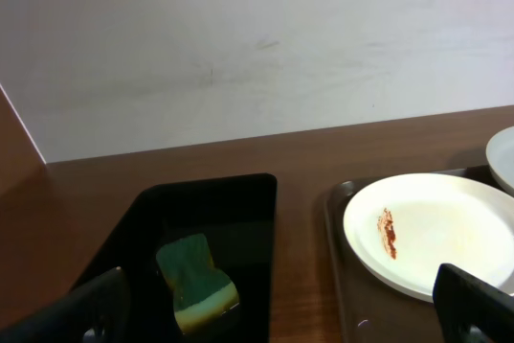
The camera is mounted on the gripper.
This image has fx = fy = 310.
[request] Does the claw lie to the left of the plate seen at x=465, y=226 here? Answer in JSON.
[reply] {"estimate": true}
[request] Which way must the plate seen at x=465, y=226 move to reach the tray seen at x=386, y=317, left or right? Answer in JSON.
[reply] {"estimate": "left"}
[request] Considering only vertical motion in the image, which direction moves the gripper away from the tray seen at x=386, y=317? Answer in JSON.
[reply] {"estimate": "up"}
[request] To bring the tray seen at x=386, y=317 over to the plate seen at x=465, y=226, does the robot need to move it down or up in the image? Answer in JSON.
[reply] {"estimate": "up"}
